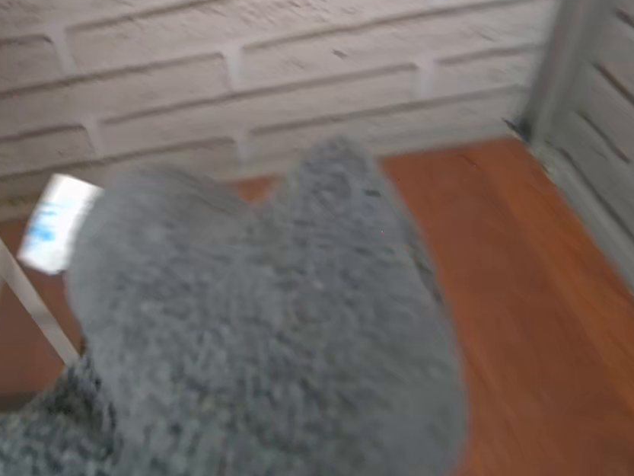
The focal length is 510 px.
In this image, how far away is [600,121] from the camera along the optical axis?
48.5cm

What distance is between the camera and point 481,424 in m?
0.377

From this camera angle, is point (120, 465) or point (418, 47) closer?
point (120, 465)

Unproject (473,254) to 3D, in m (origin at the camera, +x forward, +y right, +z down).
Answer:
(0.451, 0.116, 0.008)

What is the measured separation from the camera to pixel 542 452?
371 mm

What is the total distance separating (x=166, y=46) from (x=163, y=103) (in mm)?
54

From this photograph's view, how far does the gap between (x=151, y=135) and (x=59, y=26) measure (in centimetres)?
12.7

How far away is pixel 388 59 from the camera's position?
1.543 ft

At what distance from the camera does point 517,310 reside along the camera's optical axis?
0.426 meters

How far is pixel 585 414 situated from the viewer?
38.7cm

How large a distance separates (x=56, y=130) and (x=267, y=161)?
8.22 inches

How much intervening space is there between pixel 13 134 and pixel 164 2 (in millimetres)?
189

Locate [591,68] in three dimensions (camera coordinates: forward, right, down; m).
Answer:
(0.478, 0.220, -0.136)

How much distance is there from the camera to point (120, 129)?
445mm

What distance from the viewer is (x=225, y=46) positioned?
16.35 inches

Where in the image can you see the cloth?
(275, 381)

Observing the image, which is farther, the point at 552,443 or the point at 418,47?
the point at 418,47

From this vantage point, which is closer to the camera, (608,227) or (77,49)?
(77,49)
